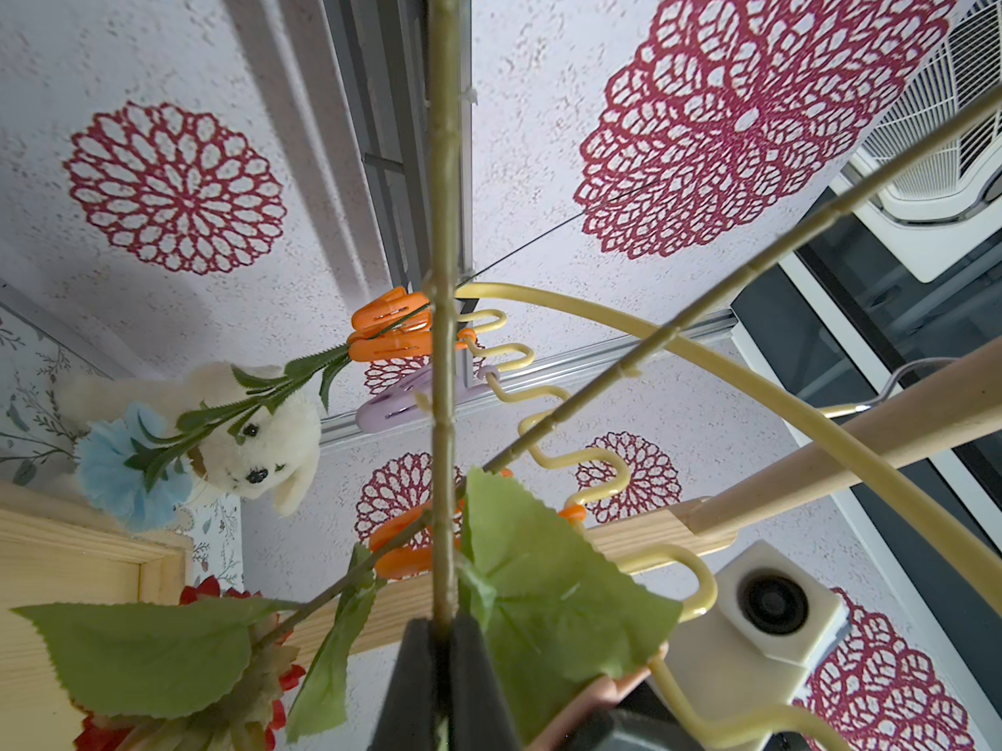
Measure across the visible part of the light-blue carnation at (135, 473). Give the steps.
Physical size ≈ 9.2 cm
Edges: (104, 421), (167, 527)
Apparent size = √((167 − 104)² + (527 − 421)²) = 123 px
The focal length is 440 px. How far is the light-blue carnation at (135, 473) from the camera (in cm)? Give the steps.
Distance = focal length × physical size / apparent size = 440 × 9.2 / 123 = 32.9 cm
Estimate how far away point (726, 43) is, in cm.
40.8
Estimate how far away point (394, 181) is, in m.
0.300
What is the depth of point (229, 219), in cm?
43.3
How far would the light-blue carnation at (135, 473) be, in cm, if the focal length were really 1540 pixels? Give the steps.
Distance = focal length × physical size / apparent size = 1540 × 9.2 / 123 = 115.2 cm
